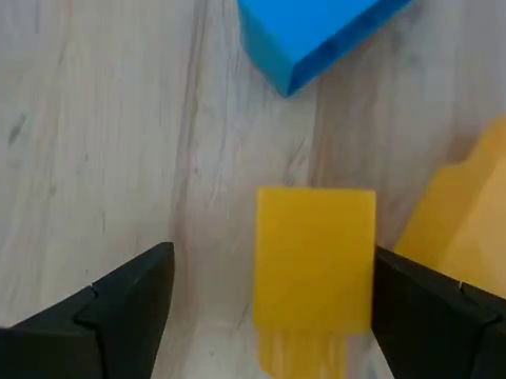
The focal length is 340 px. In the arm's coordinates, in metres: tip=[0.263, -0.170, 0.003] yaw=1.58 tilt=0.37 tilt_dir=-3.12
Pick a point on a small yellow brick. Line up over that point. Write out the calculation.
Small yellow brick: pixel (316, 262)
Where the gripper would land: (260, 253)
Gap right in the picture ≈ 0.014 m
Gap up in the picture ≈ 0.000 m
Picture right, in the arm's axes = (cos(yaw), sin(yaw)) = (cos(1.58), sin(1.58)) = (-0.009, 1.000)
Picture up, in the arm's axes = (-sin(yaw), cos(yaw)) = (-1.000, -0.009)
Move = gap right · picture right + gap up · picture up = 0.014 · (-0.009, 1.000) + 0.000 · (-1.000, -0.009) = (0.000, 0.014) m
New position = tip + move = (0.263, -0.170) + (0.000, 0.014) = (0.263, -0.156) m
Distance to move = √(0.000² + 0.014²) = 0.014 m
Lined up before moving (within 0.02 m)? 0.014 < 0.02, so yes
